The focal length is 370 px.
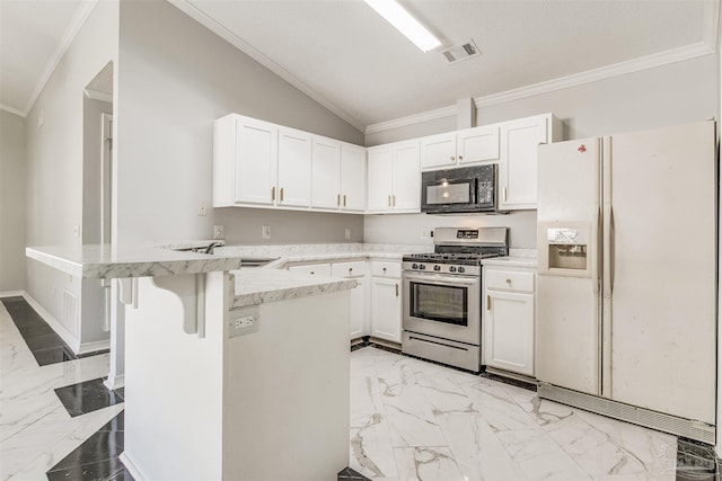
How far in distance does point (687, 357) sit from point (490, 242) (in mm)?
1756

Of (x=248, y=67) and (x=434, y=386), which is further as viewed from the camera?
(x=248, y=67)

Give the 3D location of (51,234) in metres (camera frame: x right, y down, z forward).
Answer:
(-3.67, -0.07, 4.43)

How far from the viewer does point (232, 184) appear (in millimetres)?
3133

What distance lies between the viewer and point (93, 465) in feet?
5.93

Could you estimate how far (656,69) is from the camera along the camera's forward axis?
2.92 m

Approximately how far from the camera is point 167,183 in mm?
2969

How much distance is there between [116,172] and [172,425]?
2.02 m

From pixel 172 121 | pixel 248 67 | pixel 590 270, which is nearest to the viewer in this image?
pixel 590 270

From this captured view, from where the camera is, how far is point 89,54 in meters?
3.22

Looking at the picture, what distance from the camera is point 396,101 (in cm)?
407

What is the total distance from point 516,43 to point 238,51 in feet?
7.97

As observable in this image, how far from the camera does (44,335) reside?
3.96 metres

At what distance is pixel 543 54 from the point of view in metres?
3.03

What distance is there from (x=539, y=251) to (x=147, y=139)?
3.04 metres

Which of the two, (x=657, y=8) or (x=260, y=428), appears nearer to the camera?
(x=260, y=428)

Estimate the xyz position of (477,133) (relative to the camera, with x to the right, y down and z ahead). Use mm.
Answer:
(1082, -993, 3459)

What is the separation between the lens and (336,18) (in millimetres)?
2961

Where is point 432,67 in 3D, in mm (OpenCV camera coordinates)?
(647, -1568, 3371)

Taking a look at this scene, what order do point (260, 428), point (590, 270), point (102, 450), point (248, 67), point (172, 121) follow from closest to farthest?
point (260, 428) → point (102, 450) → point (590, 270) → point (172, 121) → point (248, 67)

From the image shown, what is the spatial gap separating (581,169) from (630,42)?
118 centimetres

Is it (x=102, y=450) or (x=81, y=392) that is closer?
(x=102, y=450)

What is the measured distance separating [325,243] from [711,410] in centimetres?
336
